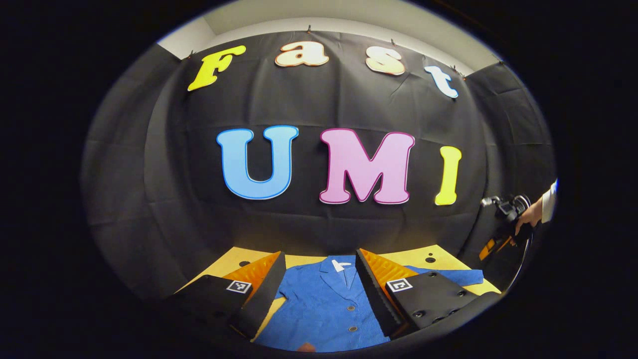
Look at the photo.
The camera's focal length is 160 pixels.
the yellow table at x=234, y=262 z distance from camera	58 cm
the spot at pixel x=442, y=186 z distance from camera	57 cm
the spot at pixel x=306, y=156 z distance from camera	57 cm
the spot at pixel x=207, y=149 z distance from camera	57 cm
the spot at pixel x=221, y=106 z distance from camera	53 cm
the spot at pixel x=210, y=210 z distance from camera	63 cm
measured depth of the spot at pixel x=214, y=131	55 cm
